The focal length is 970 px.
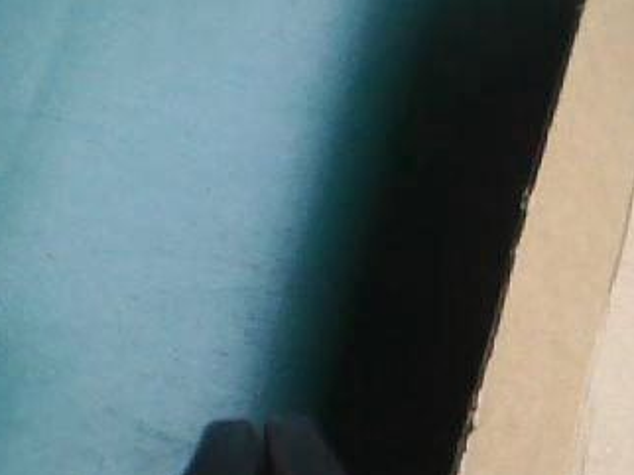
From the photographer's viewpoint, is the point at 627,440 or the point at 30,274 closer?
the point at 30,274

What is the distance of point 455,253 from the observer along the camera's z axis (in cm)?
29.4

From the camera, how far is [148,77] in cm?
25.2

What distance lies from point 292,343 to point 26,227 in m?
0.08

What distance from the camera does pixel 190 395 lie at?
0.25m

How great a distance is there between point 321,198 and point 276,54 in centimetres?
4.2

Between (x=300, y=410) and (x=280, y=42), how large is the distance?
10.2 cm

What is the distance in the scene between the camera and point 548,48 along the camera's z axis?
31.2 cm

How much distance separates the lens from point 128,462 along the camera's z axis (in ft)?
0.81

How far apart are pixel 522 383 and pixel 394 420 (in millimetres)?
49

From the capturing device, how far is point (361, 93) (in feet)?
0.92

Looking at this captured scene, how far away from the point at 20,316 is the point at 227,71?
85 millimetres

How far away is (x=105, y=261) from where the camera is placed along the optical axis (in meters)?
0.24

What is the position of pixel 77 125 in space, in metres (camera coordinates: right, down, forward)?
(-0.061, -0.028, 0.243)

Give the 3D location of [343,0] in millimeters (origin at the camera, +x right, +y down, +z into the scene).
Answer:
(7, -68, 279)

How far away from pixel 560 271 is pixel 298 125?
8.0cm

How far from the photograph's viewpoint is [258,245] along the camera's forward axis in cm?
26.5

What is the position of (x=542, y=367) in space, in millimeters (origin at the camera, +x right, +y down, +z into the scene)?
(59, 34, 261)

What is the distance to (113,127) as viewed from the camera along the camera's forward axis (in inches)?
9.73
